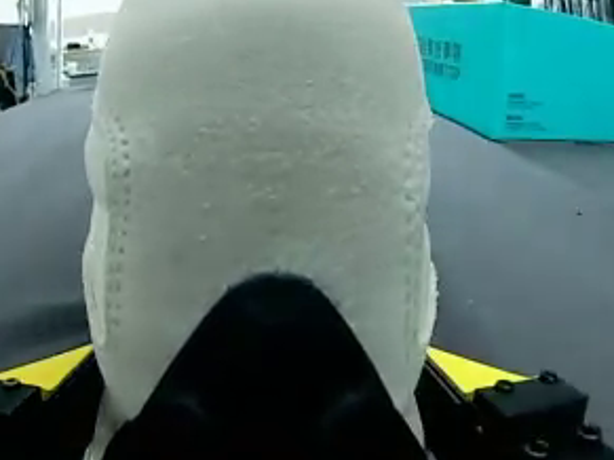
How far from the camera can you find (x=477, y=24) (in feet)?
1.339

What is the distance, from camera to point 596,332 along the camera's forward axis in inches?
5.91

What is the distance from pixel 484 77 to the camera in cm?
41.4

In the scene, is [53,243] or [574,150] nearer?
[53,243]

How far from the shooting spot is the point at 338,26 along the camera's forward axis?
0.216ft

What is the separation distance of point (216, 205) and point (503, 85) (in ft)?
1.338

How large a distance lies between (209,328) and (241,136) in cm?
3.0

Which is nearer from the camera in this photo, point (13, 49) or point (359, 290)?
point (359, 290)

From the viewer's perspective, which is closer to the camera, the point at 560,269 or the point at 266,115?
the point at 266,115

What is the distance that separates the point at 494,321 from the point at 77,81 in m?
1.282

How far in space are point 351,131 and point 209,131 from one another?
0.022 m

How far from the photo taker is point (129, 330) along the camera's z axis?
72mm

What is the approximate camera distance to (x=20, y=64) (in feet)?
5.881

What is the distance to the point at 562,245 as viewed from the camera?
217 mm

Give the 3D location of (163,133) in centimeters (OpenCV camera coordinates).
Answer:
(-2.2, -1.5, 6.5)

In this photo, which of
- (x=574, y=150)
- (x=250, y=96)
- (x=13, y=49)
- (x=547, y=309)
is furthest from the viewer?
(x=13, y=49)

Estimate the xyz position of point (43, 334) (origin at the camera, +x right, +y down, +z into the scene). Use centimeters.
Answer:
(-9.7, 4.1, 14.1)

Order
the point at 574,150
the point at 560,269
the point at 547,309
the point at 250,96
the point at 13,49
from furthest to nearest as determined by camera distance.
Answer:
the point at 13,49
the point at 574,150
the point at 560,269
the point at 547,309
the point at 250,96

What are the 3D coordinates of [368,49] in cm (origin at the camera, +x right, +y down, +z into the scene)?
(1.0, -2.9, 6.8)

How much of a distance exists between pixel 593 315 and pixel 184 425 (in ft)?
0.564

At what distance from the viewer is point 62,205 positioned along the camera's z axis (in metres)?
0.249

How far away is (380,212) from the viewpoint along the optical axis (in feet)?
0.234
